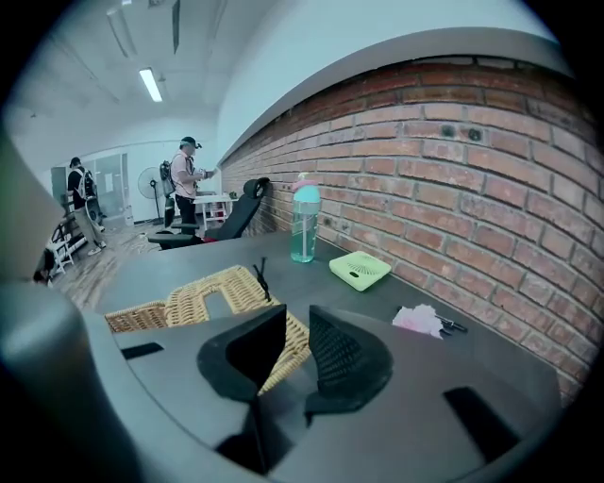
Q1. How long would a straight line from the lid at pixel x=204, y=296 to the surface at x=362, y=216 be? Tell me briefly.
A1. Somewhere around 0.533 m.

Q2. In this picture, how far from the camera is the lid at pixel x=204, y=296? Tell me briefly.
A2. 0.281 m.

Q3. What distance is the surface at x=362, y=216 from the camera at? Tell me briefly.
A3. Estimated at 0.483 m.

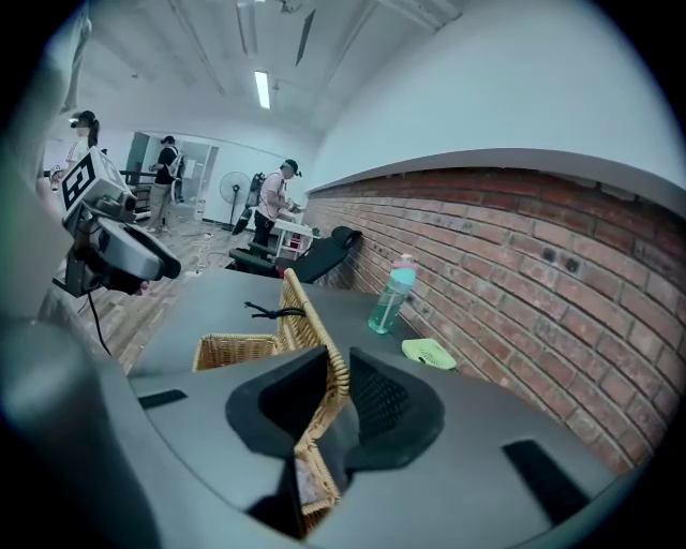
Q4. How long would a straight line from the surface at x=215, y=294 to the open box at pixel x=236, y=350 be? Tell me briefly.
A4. Somewhere around 0.281 m.

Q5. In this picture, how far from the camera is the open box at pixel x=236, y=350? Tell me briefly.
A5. 0.230 m.

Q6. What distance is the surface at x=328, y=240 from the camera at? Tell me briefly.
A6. Estimated at 1.372 m.

